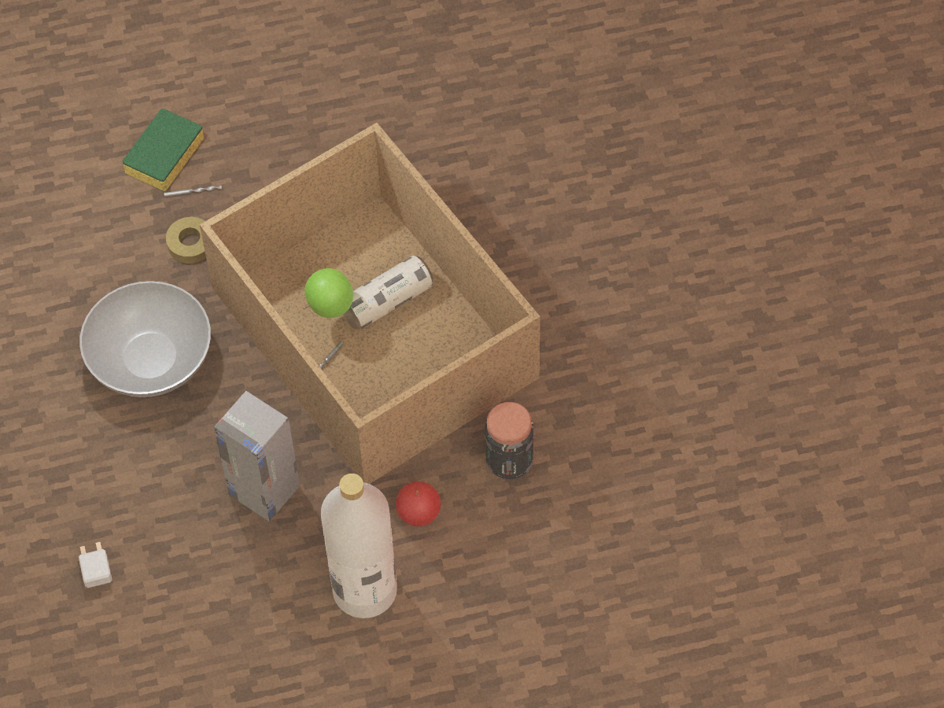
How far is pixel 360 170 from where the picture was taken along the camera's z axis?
3.635 meters

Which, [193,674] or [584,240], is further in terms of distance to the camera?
[584,240]

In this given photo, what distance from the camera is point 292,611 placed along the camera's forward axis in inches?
133.38

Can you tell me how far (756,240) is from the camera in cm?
367.5

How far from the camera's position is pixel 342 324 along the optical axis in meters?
3.611

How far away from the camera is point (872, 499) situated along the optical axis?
3458mm

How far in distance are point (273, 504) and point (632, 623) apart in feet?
1.697

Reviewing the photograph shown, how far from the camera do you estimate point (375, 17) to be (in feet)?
12.777

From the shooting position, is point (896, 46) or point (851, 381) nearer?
point (851, 381)

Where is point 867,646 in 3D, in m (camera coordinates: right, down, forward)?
(0.530, 0.392, 3.348)

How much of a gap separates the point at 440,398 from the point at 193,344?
40.1 cm

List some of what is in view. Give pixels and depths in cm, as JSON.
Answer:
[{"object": "bowl", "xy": [145, 338], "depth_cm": 360.4}, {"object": "can", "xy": [389, 292], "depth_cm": 358.0}]

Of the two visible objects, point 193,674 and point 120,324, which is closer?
point 193,674

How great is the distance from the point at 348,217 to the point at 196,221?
224mm

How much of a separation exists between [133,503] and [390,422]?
390 mm

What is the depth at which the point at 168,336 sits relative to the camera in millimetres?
3605

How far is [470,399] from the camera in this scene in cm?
347.8

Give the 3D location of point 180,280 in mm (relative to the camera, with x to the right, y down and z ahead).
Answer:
(-427, -108, 3658)
